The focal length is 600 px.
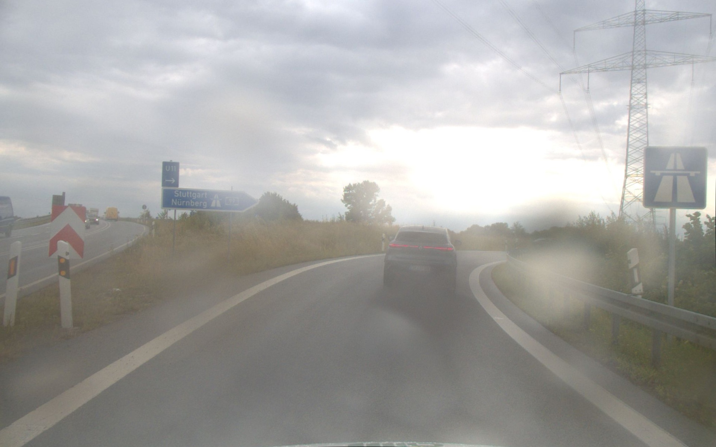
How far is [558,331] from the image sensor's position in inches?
374

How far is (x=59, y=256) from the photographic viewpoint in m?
8.80

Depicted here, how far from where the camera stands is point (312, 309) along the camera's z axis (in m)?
10.2

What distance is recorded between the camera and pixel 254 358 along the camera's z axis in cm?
656

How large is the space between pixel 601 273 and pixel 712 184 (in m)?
2.03

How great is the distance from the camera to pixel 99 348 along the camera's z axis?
7.29 meters

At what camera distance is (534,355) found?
749cm

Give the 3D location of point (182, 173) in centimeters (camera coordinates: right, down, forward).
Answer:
(-669, -165, 2224)

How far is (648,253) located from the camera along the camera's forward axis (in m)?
8.73

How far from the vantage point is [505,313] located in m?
11.4

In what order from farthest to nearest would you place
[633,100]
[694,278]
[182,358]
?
[694,278] > [633,100] > [182,358]

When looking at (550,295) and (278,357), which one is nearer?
(278,357)

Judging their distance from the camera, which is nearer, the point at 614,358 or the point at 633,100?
the point at 614,358

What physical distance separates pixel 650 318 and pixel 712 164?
7.42 feet

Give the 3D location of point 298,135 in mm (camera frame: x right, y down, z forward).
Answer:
(-2458, -3054, 22704)

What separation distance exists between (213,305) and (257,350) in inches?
131

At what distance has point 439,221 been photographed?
13623 mm

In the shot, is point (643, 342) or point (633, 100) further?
point (633, 100)

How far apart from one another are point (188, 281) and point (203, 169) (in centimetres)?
937

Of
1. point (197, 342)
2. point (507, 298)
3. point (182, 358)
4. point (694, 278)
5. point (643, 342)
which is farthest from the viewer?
point (507, 298)

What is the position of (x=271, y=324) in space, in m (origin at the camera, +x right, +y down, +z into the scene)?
(-1.31, 1.42, 8.57)

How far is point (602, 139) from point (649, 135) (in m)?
0.67

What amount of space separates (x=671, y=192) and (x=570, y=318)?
3.49m
